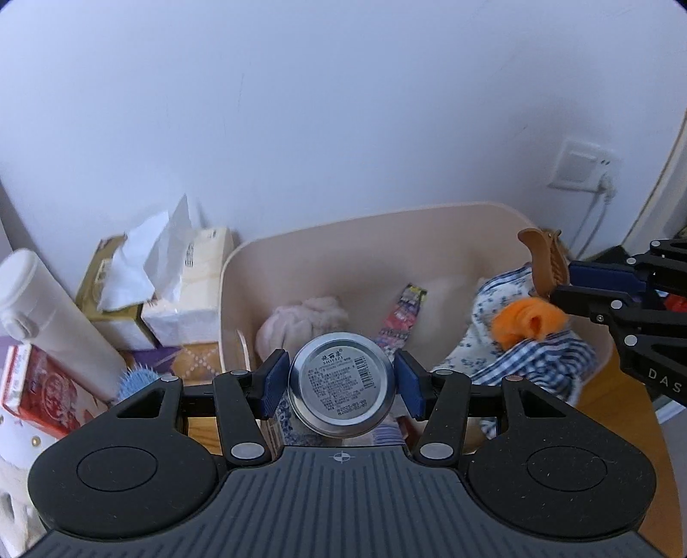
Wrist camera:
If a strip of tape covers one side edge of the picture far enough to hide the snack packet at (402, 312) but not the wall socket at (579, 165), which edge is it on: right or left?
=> left
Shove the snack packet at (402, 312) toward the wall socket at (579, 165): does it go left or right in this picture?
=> right
